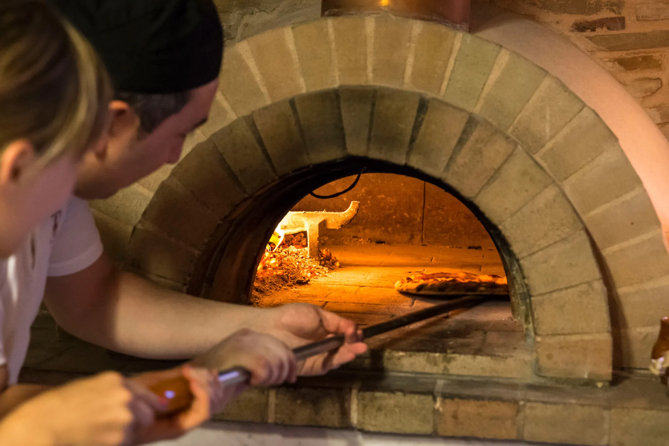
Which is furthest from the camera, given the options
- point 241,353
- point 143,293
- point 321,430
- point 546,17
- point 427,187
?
point 427,187

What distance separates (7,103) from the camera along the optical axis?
2.09 feet

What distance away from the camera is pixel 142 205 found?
66.4 inches

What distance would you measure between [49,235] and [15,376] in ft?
0.75

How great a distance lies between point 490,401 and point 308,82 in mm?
922

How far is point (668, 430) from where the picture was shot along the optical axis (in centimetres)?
138

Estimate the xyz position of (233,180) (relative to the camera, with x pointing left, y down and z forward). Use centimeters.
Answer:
(27, -11, 164)

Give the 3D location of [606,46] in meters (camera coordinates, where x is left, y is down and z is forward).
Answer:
(-0.93, -0.60, 2.07)

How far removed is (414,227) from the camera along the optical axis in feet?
12.5

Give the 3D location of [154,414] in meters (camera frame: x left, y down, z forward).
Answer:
(0.22, 0.23, 0.74)

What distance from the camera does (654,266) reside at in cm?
153

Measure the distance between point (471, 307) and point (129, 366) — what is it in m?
1.14

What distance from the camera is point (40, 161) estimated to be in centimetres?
66

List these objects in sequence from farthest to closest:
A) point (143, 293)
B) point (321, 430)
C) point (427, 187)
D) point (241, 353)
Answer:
point (427, 187) > point (321, 430) > point (143, 293) > point (241, 353)

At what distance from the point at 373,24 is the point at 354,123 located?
0.26 metres

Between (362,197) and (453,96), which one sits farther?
(362,197)

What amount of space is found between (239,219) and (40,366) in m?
0.66

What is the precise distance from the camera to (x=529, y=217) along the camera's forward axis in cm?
152

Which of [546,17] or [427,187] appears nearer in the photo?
[546,17]

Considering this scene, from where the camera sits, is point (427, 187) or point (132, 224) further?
point (427, 187)

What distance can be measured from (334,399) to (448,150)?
2.26 feet

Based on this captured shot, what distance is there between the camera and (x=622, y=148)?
158 centimetres

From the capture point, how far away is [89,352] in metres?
1.72
